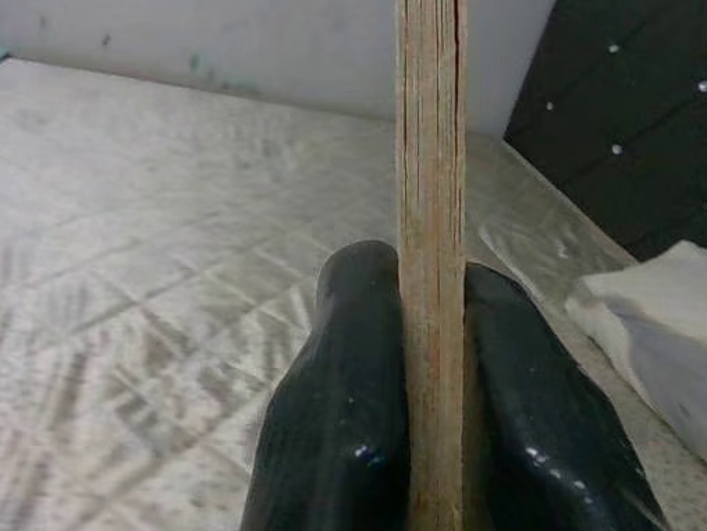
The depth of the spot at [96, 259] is 72.1cm.
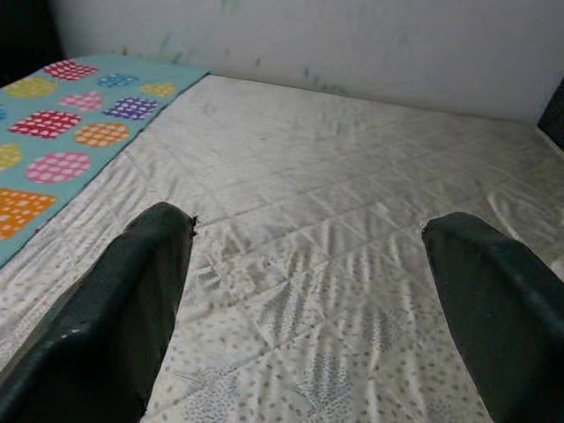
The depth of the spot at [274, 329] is 53.0cm.
